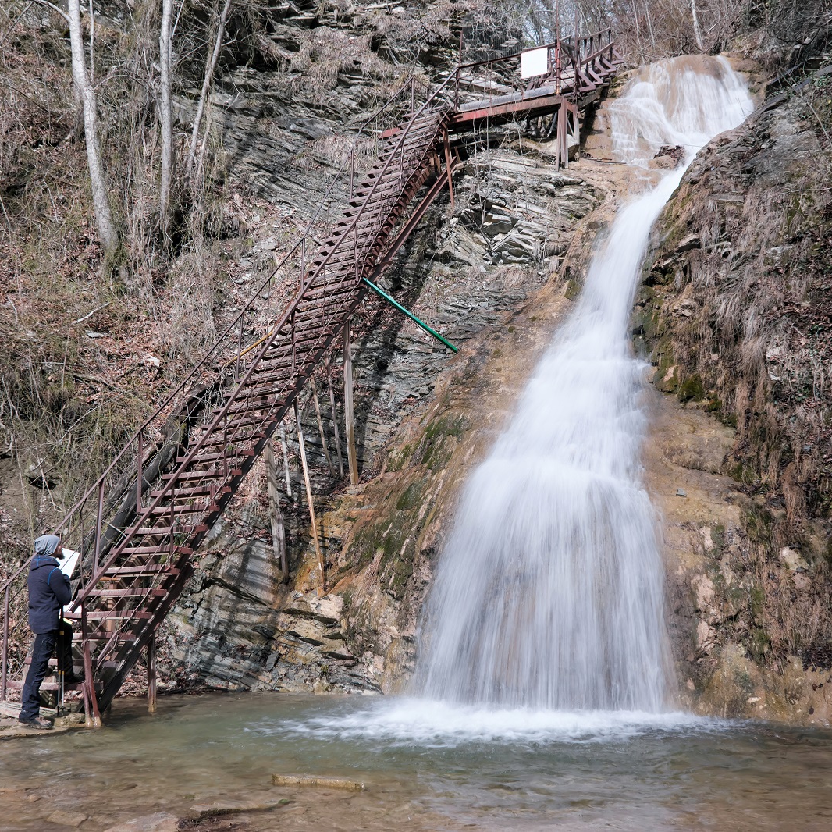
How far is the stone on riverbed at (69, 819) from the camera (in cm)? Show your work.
Opposite edges: (49, 814), (84, 820)
Actual size: about 21.7 cm
Apparent size = sqrt((84 - 49)^2 + (820 - 814)^2) = 36 px
Focal length: about 770 px
Distance = focal length * actual size / apparent size = 770 * 21.7 / 36 = 464.1 cm
